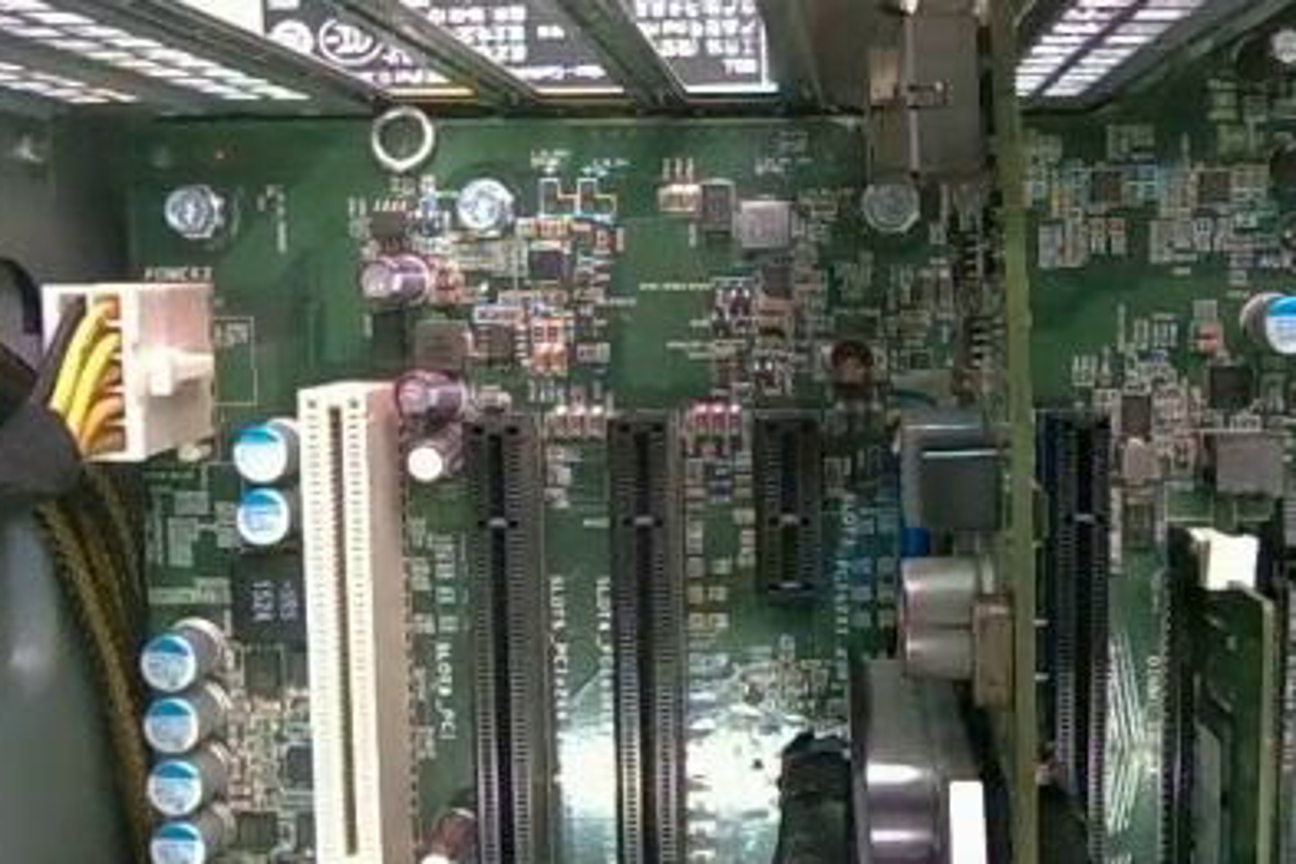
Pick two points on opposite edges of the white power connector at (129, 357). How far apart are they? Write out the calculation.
Actual span ≈ 2.2 cm
Endpoints: (125, 284), (135, 459)
Apparent span = √((135 − 125)² + (459 − 284)²) = 175 px
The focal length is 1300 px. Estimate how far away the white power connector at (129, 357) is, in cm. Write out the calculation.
Distance = focal length × actual span ÷ apparent span = 1300 × 2.2 ÷ 175 = 16.3 cm
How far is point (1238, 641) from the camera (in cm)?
16.7
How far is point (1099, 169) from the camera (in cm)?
18.6
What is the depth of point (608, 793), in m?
0.191
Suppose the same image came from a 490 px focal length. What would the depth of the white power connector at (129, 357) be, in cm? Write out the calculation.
Distance = focal length × actual span ÷ apparent span = 490 × 2.2 ÷ 175 = 6.2 cm
